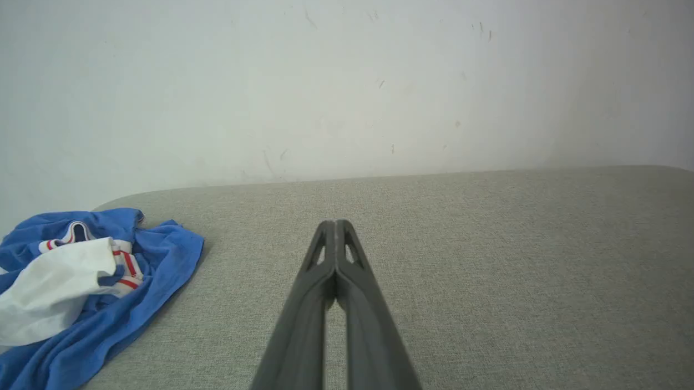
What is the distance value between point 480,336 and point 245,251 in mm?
240

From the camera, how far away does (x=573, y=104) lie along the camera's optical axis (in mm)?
517

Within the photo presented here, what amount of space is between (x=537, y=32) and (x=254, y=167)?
0.578 meters

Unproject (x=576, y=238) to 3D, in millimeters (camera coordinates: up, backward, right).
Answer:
(-48, -298, 253)

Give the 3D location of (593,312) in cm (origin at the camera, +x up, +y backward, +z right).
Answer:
(-10.0, -22.6, 20.8)

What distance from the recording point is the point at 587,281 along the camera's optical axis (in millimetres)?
252

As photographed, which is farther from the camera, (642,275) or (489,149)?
(489,149)

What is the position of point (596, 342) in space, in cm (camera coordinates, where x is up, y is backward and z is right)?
(-11.5, -20.6, 19.4)

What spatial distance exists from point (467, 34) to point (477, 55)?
0.132ft

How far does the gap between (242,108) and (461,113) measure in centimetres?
41.8

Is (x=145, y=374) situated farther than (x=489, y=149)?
No

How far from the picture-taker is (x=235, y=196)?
0.420 metres

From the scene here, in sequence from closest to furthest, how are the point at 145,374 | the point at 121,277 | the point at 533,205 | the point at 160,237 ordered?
the point at 145,374
the point at 121,277
the point at 160,237
the point at 533,205

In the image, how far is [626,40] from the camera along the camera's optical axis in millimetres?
453

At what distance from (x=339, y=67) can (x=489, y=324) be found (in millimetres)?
430

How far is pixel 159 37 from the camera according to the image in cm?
43.3

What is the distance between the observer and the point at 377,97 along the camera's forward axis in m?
0.503

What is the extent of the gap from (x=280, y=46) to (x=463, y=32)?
30.5 cm

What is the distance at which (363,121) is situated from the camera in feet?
1.734

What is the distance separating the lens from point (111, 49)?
0.439 meters

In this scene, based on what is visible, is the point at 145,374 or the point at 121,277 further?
the point at 121,277

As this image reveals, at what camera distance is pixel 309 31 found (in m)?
0.438

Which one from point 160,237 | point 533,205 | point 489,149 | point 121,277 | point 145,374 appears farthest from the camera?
point 489,149
